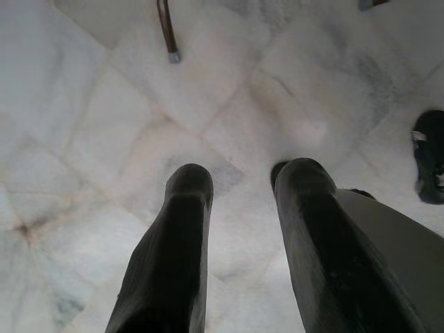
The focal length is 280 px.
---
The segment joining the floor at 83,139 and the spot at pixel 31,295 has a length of 42cm.
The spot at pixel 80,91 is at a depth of 63cm.
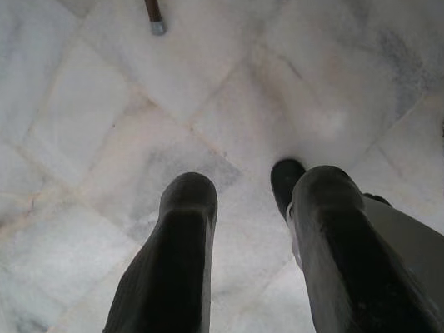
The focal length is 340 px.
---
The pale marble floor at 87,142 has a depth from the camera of 63cm.
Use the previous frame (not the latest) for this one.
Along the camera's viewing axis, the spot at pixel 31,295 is 70cm out.
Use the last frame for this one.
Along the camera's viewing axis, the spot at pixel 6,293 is 70cm out.
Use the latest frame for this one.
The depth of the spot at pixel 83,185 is 65cm.
